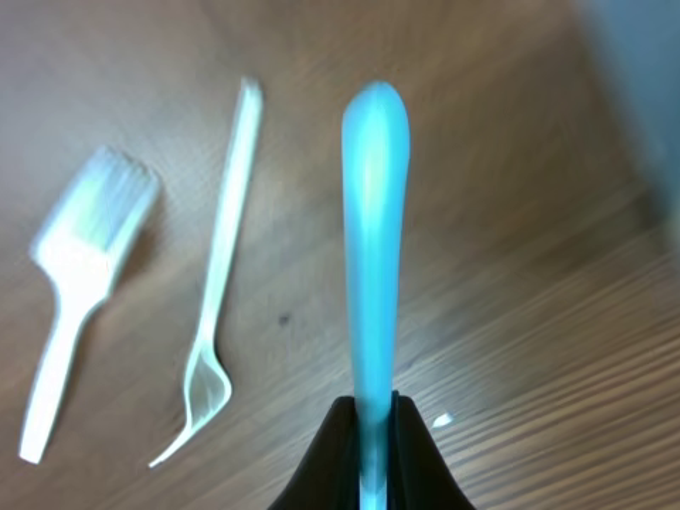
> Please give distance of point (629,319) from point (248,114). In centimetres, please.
16.4 cm
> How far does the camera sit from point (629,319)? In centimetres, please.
17.1 cm
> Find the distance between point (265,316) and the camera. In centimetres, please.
19.3 cm
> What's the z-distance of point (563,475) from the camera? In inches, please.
8.0 in
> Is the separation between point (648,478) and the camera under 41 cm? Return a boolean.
true
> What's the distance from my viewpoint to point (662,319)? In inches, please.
6.7 in
